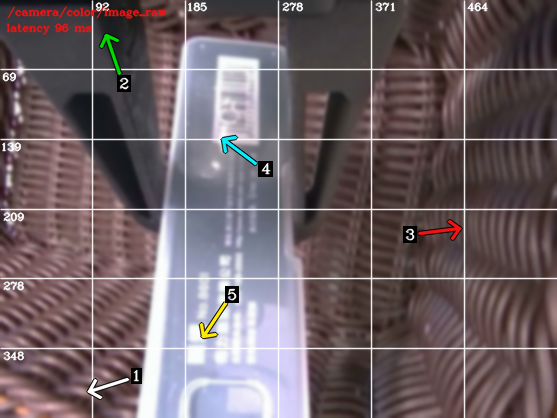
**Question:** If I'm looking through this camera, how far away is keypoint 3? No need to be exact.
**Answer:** About 0.15 meters.

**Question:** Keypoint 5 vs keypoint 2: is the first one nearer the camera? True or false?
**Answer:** False.

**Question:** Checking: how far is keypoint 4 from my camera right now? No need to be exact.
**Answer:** About 0.16 meters.

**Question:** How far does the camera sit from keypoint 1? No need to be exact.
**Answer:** About 0.14 meters.

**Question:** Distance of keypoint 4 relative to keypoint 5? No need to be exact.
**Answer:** About 0.07 meters.

